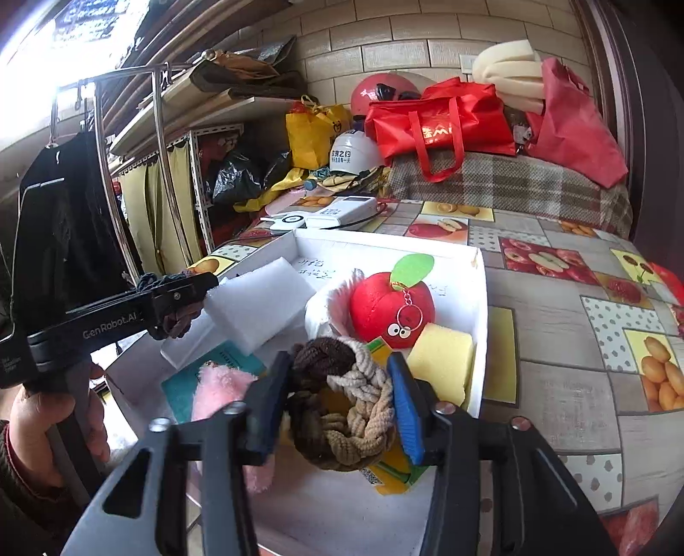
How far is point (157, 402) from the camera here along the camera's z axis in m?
0.169

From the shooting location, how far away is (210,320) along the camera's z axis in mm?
205

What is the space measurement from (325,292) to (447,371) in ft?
0.359

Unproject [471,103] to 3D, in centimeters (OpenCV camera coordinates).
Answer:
(33.2, -46.6, 47.4)

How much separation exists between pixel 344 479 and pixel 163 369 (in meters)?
0.188

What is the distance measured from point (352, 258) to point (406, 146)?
462 mm

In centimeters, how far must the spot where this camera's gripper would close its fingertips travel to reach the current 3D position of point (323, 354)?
2.5

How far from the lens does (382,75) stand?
2.129ft

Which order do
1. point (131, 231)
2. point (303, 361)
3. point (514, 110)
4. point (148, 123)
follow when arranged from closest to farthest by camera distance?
point (303, 361) < point (514, 110) < point (148, 123) < point (131, 231)

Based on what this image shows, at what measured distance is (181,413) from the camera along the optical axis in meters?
0.133

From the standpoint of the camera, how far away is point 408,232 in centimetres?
42.6

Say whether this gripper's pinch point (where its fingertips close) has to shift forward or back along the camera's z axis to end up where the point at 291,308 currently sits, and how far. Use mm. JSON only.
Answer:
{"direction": "forward", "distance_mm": 72}

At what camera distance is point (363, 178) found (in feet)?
2.626

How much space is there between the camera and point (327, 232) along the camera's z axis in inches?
13.47

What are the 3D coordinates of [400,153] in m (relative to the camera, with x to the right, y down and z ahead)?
(0.169, -0.372, 0.638)

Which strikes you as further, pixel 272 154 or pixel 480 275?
pixel 272 154

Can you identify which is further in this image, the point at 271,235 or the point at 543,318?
the point at 271,235

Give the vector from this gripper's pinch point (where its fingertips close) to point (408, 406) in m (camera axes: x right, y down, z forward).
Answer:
(0.022, 0.003, -0.048)

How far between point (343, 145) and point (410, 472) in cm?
91.4

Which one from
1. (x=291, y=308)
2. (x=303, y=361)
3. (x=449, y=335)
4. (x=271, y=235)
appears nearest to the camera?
(x=303, y=361)

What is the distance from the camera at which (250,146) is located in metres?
0.992

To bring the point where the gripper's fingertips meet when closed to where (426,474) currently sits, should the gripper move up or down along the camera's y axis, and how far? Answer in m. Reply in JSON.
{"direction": "down", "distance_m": 0.068}

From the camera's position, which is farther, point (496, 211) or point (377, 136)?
point (377, 136)

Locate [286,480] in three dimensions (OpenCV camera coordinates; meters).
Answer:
(-0.031, 0.110, 0.122)

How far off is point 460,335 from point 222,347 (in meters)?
0.174

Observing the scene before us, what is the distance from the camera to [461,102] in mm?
490

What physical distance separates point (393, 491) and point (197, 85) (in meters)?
0.925
